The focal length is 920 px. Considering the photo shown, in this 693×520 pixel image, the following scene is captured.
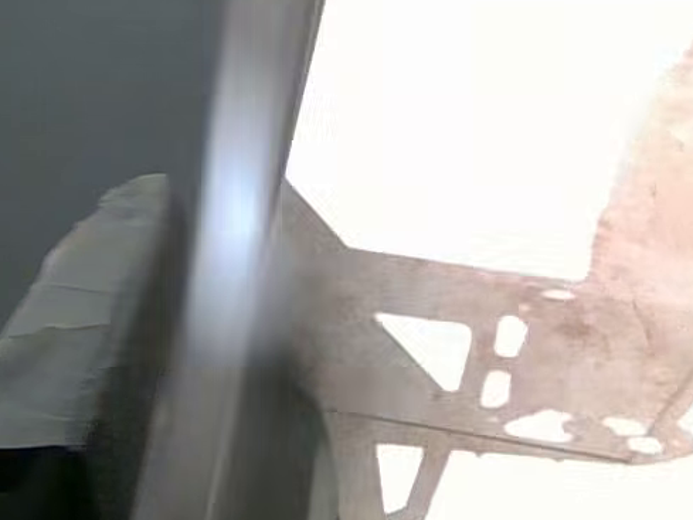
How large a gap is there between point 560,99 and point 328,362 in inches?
8.19

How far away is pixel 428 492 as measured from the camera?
59.5cm

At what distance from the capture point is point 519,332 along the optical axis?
496mm

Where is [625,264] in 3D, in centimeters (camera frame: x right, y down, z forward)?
(14.3, 0.3, 45.8)

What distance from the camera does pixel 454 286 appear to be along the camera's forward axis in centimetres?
48.0

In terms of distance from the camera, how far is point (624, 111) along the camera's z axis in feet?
1.316

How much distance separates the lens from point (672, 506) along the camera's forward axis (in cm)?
58.4

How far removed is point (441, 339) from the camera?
50.5 cm

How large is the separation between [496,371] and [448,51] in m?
0.201

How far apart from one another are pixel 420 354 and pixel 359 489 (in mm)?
134

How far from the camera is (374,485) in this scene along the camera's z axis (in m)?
0.596

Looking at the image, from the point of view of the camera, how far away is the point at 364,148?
17.06 inches

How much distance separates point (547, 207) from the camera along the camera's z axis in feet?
1.445

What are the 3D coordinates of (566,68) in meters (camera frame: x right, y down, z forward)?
(0.097, -0.083, 0.392)

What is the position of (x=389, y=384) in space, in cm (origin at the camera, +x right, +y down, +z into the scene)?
(2.7, 7.3, 53.2)

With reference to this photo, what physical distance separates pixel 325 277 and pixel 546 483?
215 millimetres
